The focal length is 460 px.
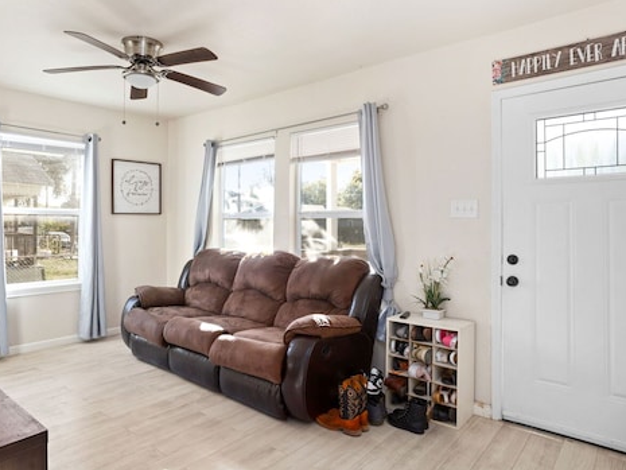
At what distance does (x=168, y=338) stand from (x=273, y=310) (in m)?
0.88

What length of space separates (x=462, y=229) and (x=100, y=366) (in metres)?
3.22

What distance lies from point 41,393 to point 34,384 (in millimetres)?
238

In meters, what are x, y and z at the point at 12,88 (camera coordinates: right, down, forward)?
(-2.83, -1.39, 4.11)

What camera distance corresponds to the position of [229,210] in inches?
198

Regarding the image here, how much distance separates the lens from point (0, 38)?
301 cm

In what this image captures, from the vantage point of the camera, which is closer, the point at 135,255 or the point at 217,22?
the point at 217,22

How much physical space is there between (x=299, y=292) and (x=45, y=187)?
2942 millimetres

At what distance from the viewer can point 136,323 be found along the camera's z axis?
13.0 feet

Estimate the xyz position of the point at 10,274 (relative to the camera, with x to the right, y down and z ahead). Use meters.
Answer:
(-2.96, 0.38, 4.31)

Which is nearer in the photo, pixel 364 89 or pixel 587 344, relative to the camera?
pixel 587 344

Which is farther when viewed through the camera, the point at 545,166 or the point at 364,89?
the point at 364,89

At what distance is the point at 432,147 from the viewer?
3.40 meters

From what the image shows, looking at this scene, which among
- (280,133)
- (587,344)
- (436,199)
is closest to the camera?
(587,344)

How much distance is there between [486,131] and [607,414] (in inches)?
72.5

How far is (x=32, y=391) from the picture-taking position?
3.36 m

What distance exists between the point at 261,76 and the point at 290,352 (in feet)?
7.82

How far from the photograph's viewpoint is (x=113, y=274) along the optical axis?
5.06m

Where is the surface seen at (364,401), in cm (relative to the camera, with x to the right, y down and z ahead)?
(32, 105, 296)

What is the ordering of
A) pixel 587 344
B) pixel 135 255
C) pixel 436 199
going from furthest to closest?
1. pixel 135 255
2. pixel 436 199
3. pixel 587 344

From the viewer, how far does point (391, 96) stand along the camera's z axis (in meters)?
3.61

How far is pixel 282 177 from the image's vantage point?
173 inches

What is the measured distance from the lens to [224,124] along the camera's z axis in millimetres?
4944
